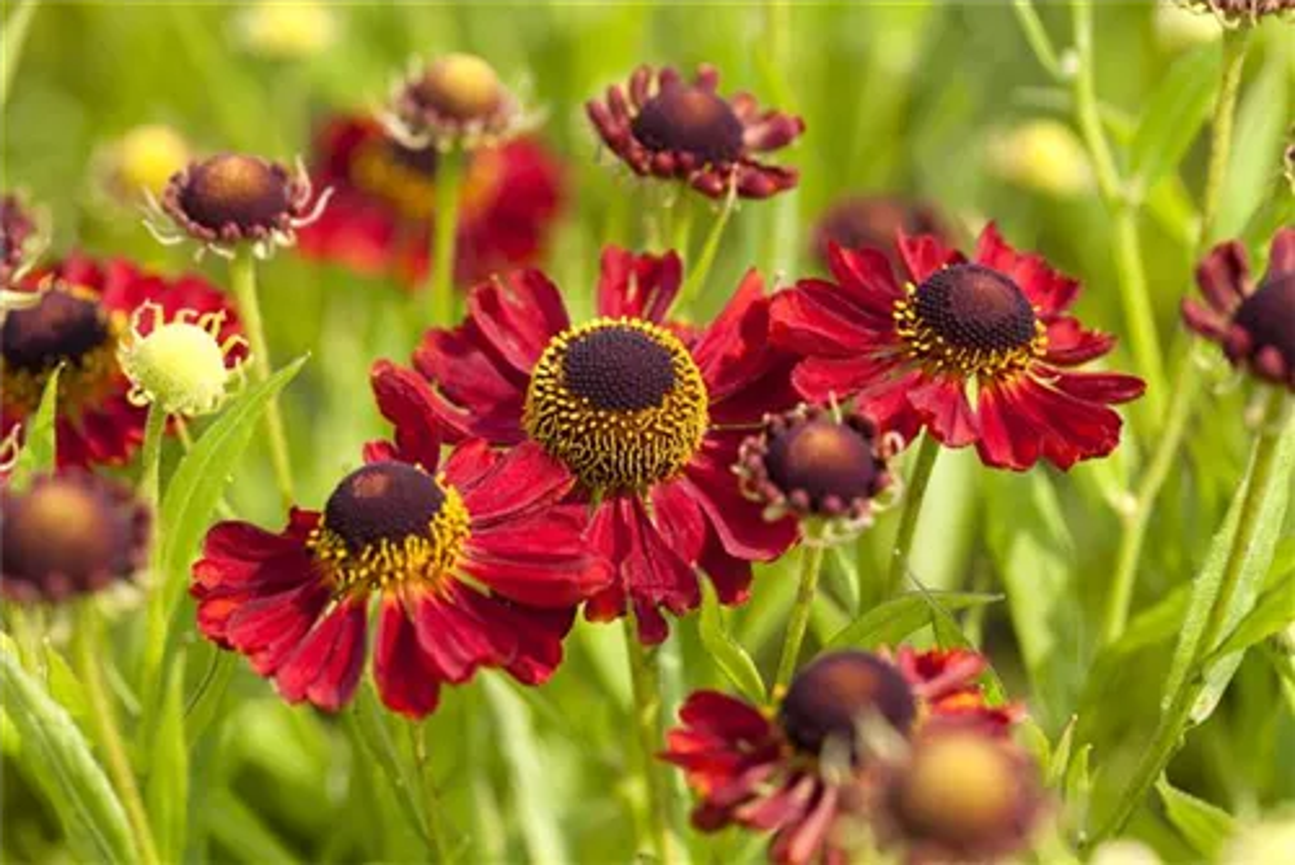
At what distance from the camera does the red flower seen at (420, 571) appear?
34.9 cm
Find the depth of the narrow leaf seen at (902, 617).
34.7 cm
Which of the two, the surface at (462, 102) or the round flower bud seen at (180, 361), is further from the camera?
the surface at (462, 102)
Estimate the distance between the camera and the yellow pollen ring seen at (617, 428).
36.2 cm
